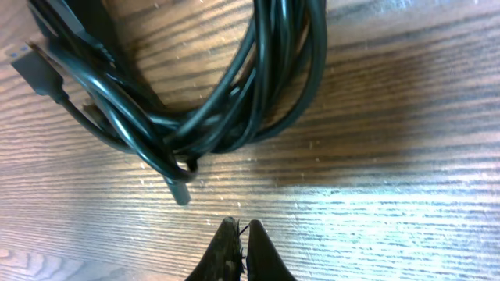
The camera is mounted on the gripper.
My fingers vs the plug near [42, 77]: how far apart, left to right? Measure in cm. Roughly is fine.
11 centimeters left

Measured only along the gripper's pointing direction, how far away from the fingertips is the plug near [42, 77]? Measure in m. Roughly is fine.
Roughly 0.06 meters

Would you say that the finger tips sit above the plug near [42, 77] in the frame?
No

